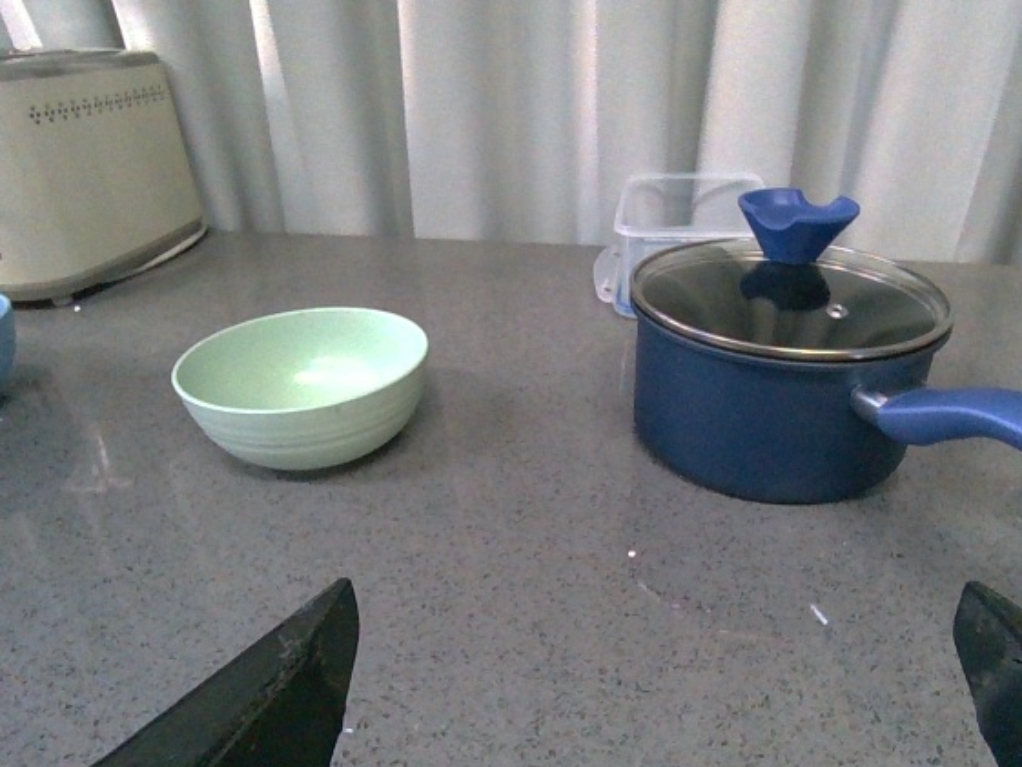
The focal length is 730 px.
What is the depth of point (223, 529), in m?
0.361
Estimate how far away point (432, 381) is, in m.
0.502
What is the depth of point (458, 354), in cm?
54.2
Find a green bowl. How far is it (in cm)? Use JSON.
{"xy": [301, 390], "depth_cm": 46.2}
